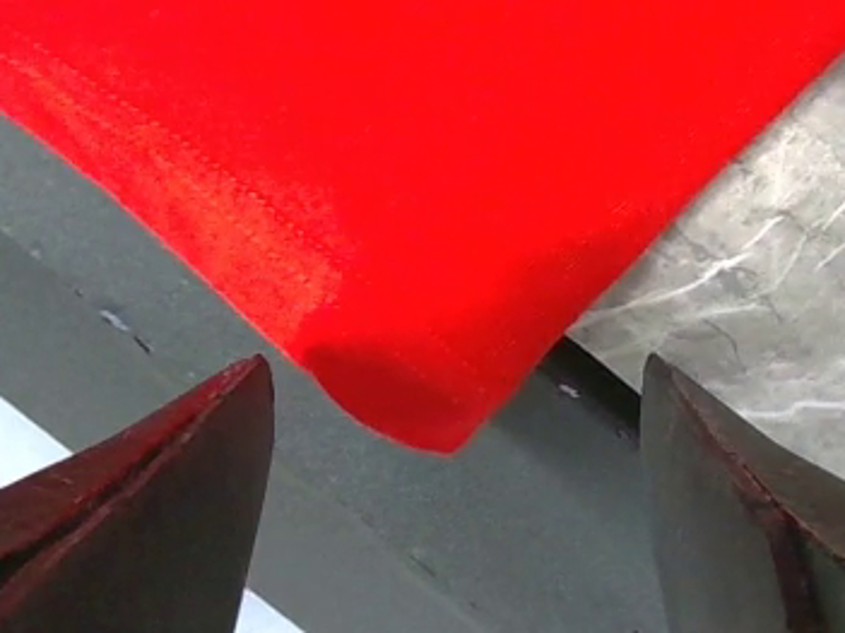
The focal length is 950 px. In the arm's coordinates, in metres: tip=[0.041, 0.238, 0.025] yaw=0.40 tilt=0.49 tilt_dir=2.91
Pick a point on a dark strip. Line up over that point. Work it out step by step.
Dark strip: pixel (10, 270)
Where the gripper would land: (462, 367)
Gap right in the image ≈ -0.105 m
Gap up in the image ≈ -0.011 m (measured parallel to the ground, though from here the point appears above the landing spot)
Image right, in the arm's axes = (cos(yaw), sin(yaw)) = (cos(0.40), sin(0.40)) = (0.921, 0.389)
Image up, in the arm's axes = (-sin(yaw), cos(yaw)) = (-0.389, 0.921)
Move = gap right · image right + gap up · image up = -0.105 · (0.921, 0.389) + (-0.011) · (-0.389, 0.921) = (-0.092, -0.051) m
Target = tip + move = (0.041, 0.238) + (-0.092, -0.051) = (-0.051, 0.187) m
Distance to move = √((-0.092)² + (-0.051)²) = 0.105 m
Already lined up (within 0.02 m)? 0.105 ≥ 0.02, so no
